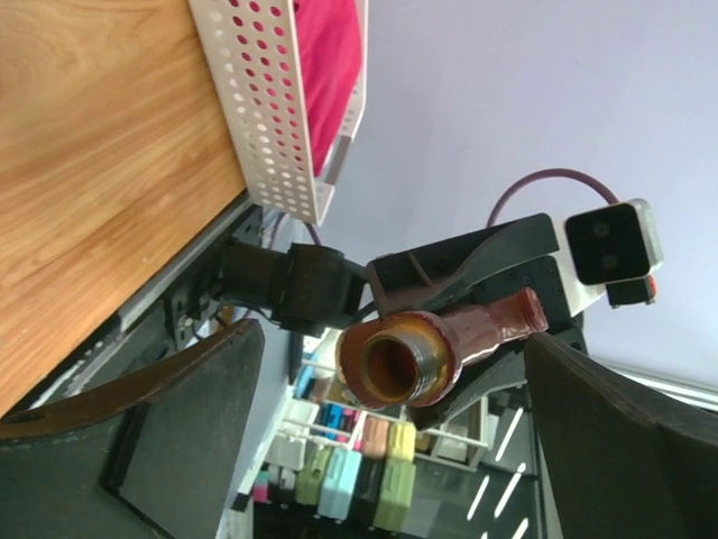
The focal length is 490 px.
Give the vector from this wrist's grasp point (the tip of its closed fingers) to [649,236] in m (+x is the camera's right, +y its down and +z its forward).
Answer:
(0.144, -0.038, 0.097)

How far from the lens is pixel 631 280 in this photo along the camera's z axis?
0.253 metres

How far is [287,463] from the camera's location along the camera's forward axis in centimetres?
403.1

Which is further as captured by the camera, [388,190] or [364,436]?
[364,436]

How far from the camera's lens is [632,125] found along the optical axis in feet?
2.060

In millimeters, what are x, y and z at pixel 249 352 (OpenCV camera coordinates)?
(-31, 24, 141)

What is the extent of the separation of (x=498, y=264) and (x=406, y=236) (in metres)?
0.576

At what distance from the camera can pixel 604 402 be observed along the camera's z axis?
87mm

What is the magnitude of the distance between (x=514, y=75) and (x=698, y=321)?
0.508 m

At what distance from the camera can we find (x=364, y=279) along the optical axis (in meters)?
0.490

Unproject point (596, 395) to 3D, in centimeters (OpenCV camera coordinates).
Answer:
(4.6, 2.5, 9.0)

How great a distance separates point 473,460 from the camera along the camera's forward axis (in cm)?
478.7

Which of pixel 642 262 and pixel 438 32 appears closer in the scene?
pixel 642 262

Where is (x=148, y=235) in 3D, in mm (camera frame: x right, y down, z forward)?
(-160, -26, 381)

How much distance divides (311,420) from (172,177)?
12.759ft

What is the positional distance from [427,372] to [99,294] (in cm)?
27.8

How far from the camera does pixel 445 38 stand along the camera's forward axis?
63.1 centimetres

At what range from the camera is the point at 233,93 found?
417mm

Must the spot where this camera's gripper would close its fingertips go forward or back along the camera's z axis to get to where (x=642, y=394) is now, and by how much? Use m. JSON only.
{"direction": "back", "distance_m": 0.061}

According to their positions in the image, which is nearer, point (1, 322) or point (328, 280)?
point (1, 322)

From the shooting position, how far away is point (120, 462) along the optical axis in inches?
3.06

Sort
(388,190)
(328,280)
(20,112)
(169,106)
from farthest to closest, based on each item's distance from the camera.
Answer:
(388,190) → (328,280) → (169,106) → (20,112)

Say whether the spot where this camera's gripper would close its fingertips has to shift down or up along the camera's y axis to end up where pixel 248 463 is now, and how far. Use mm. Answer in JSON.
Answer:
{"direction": "down", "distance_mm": 307}

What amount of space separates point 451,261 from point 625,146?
1.755 ft

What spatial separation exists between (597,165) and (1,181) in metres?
0.672

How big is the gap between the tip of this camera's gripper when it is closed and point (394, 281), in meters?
0.094

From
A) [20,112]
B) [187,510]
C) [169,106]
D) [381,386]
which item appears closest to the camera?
[187,510]
